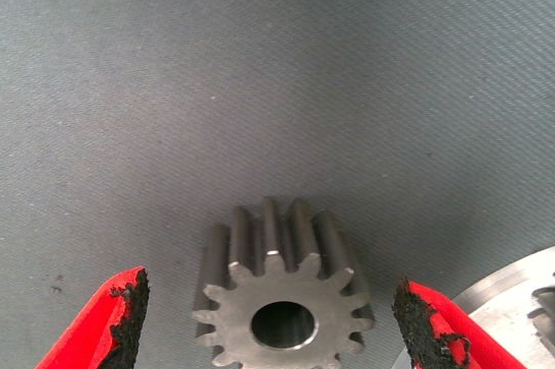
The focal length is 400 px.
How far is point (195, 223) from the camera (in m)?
0.11
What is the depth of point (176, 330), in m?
0.13
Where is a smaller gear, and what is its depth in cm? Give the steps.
Location: (282, 315)
Endpoints: (195, 305), (364, 278)
Apparent span = √((364 - 195)² + (305 - 278)²) = 171 px
True span ≈ 4.0 cm
Distance from the camera = focal length × true span / apparent span = 400 × 4.0 / 171 = 9.4 cm
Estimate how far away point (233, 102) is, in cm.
9.4
